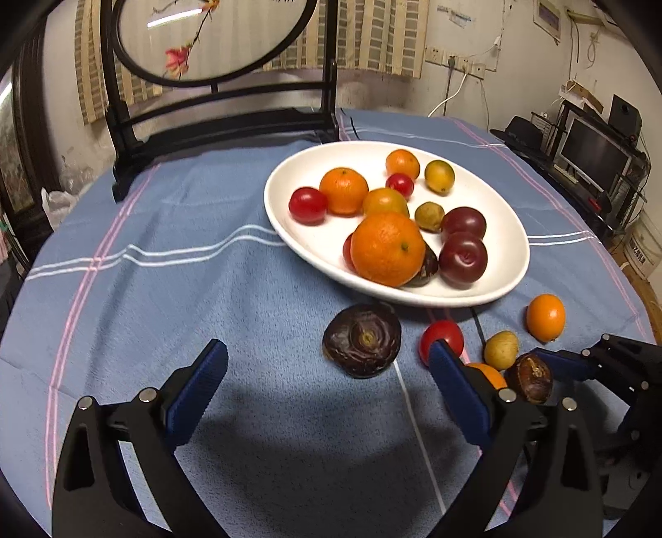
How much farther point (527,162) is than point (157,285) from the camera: 652 mm.
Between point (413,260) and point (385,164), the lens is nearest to point (413,260).
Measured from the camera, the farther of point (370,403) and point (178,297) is point (178,297).
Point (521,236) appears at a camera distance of 192 mm.
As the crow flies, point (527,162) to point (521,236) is 1091 mm.
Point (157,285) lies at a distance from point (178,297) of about 28 mm.
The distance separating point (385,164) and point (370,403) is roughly 255 mm.
